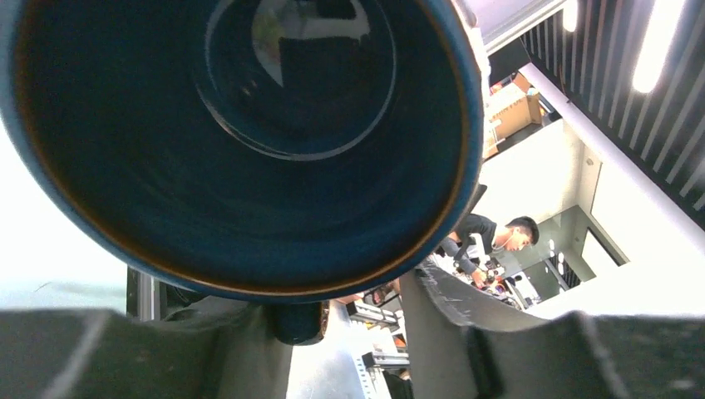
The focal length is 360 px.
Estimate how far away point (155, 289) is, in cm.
42.2
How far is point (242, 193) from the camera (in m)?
0.097
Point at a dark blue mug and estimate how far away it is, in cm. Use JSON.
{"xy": [245, 133], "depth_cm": 10.3}
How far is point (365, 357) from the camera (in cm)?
79.1
